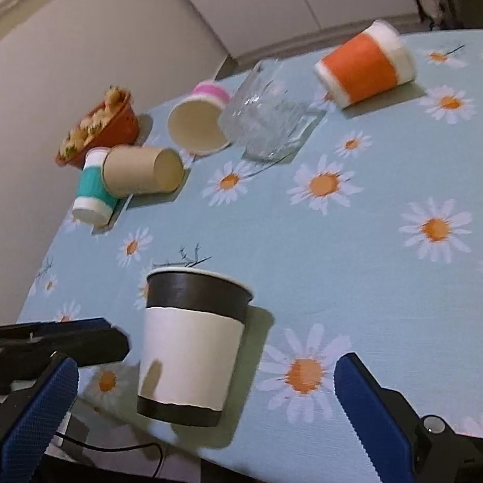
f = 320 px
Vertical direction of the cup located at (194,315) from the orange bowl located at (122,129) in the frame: down
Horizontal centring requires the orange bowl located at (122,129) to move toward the right.
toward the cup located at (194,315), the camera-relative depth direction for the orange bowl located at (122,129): closer
